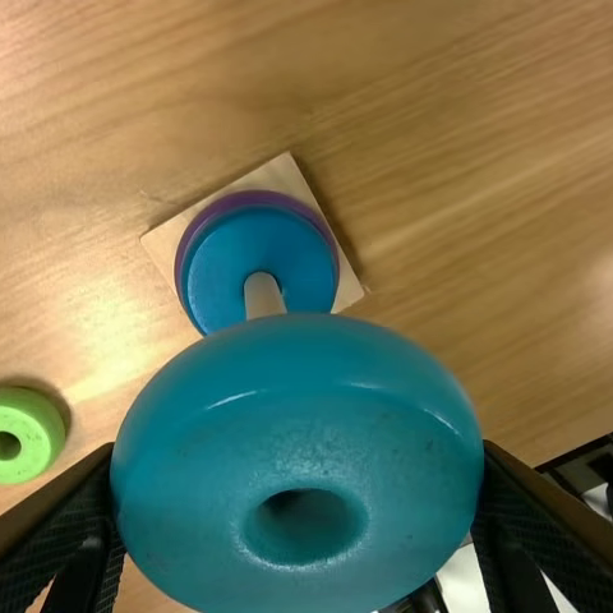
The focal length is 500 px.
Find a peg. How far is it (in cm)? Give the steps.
Position in the image: (262, 298)
Edges: (244, 297), (280, 291)
Size in pixels = sqrt((280 - 244)**2 + (297 - 291)**2) = 36 px
Actual size ~ 1.4 cm
Distance from the camera = focal length * actual size / size in pixels = 500 * 1.4 / 36 = 19.4 cm
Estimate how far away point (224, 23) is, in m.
0.23
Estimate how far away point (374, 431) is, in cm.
7.2
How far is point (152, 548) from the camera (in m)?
0.08
